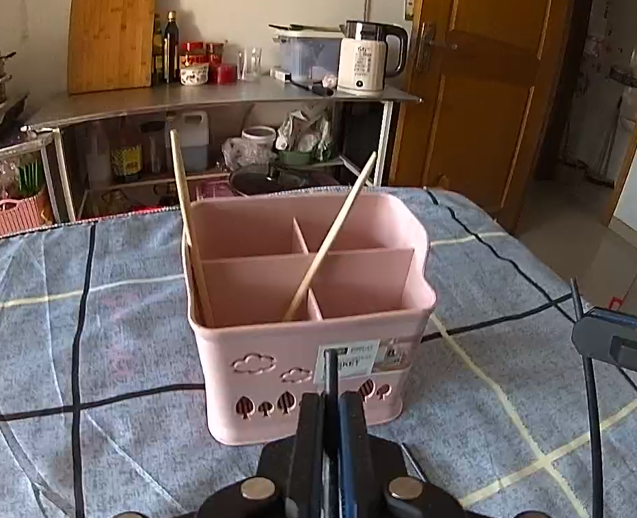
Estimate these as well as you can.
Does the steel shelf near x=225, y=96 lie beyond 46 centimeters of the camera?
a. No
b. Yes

b

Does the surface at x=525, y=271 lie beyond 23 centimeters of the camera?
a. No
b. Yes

b

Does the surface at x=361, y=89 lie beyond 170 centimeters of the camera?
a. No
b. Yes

a

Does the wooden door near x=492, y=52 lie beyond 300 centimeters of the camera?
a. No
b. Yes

a

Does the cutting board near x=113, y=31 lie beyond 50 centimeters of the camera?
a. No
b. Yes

b

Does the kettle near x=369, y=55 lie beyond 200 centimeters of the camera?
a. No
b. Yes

a

